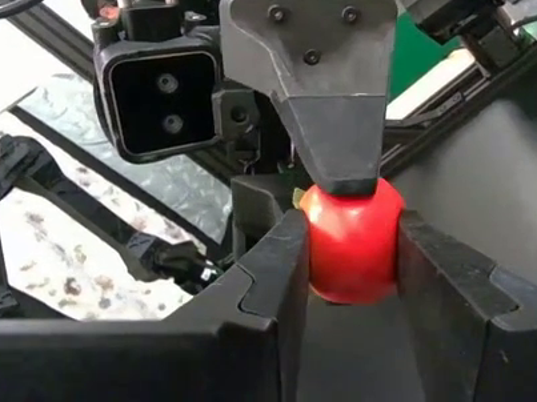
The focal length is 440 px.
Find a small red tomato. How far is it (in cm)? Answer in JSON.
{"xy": [352, 221], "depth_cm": 9.6}
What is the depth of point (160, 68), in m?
0.174
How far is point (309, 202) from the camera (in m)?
0.102
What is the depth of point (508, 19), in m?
0.478
